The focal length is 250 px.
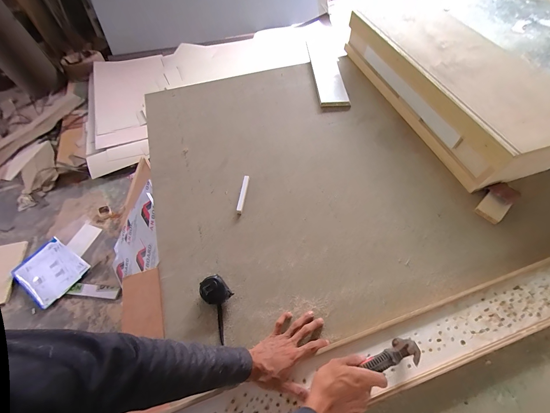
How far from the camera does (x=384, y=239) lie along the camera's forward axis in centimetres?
65.5

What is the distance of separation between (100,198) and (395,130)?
5.852ft

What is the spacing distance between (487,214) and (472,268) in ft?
0.568

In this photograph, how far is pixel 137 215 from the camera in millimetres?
1274

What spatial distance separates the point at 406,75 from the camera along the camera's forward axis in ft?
2.728

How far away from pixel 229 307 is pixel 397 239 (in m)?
0.456

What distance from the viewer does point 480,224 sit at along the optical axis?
0.683 meters

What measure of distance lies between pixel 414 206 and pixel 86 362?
76.2 centimetres

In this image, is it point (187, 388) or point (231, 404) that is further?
point (231, 404)

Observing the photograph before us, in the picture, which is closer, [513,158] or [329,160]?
[513,158]

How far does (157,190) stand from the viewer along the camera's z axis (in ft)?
2.489

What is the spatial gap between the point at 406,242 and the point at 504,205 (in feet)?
0.973

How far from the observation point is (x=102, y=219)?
159.4 centimetres

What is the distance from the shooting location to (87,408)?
0.955ft

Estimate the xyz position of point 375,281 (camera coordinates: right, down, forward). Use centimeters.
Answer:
(24.4, 18.3, 60.9)

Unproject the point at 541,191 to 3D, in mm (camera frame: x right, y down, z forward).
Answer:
(756, -41, 711)

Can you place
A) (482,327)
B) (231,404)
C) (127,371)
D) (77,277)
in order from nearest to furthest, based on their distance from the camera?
1. (127,371)
2. (231,404)
3. (482,327)
4. (77,277)

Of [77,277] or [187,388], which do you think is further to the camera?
[77,277]

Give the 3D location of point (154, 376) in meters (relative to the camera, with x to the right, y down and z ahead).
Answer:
(-0.166, 0.233, 0.343)

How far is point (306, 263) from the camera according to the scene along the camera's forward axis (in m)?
0.632

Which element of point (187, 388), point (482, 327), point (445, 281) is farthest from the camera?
point (445, 281)

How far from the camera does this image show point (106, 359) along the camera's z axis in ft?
1.008

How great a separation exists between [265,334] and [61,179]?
79.33 inches
